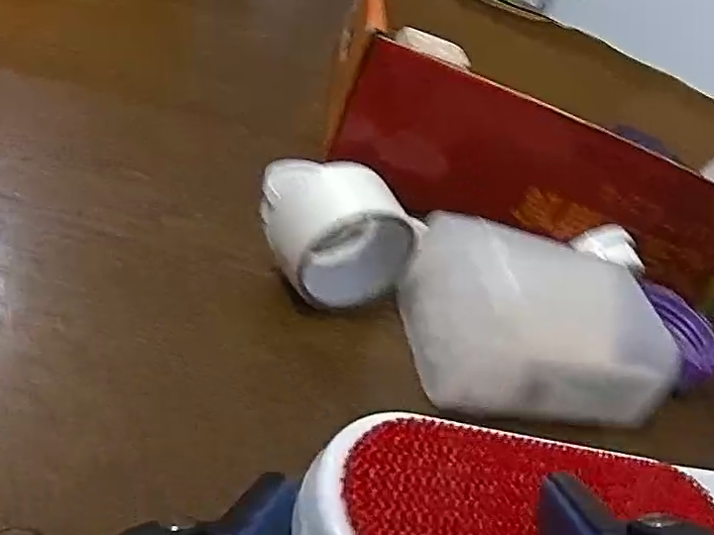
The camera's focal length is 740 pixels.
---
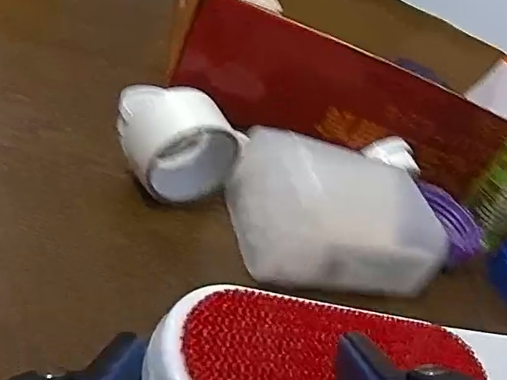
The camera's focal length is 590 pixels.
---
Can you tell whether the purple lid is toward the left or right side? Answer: Right.
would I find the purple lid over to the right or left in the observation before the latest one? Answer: Right.
